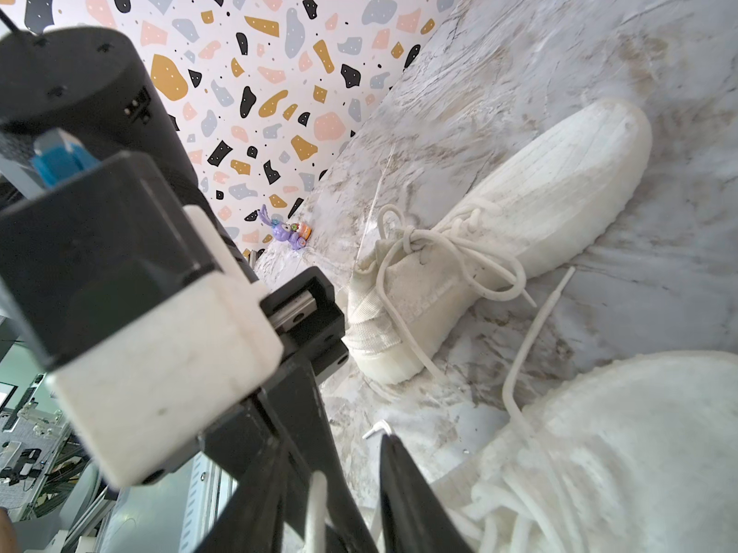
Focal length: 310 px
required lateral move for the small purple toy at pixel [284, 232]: Left.
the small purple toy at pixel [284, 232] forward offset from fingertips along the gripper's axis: 42.2 centimetres.
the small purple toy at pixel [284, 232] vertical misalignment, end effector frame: 8.2 centimetres down.
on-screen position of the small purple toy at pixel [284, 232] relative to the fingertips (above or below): Above.
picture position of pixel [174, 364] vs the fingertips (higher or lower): Higher.
